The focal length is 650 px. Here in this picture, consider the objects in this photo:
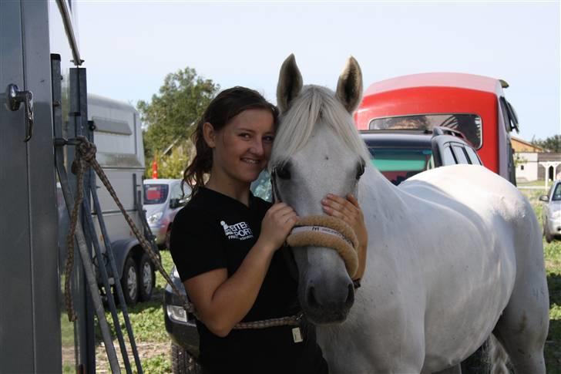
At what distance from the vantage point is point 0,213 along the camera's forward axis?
1.36 meters

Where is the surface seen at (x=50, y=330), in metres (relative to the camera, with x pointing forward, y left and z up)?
(1.51, 0.54, -0.33)

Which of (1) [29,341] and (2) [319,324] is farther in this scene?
(2) [319,324]

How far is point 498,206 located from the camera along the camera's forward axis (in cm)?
390

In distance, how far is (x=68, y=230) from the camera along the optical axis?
6.27 feet

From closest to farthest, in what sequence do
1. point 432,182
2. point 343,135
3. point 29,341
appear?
point 29,341
point 343,135
point 432,182

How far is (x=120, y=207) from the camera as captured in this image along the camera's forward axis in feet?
6.36

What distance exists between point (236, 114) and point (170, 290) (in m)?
2.95

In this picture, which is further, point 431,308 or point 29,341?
point 431,308

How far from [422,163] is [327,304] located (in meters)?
4.20

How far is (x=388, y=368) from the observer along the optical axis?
255 centimetres

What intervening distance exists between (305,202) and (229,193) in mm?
255

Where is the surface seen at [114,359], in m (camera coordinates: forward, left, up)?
(1.68, 0.43, -0.45)

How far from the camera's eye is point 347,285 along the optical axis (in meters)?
1.91

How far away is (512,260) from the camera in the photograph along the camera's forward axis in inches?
146

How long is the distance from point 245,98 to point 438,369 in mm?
1852

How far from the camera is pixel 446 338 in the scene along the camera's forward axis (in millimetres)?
3057

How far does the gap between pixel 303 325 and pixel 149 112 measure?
51.6 m

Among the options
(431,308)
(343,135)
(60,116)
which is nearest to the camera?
(60,116)

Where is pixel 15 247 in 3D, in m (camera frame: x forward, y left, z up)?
(1.41, 0.58, -0.13)

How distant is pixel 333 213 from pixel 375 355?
0.80 metres

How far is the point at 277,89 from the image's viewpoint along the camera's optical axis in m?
2.35

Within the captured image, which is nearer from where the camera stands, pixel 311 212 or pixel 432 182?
pixel 311 212
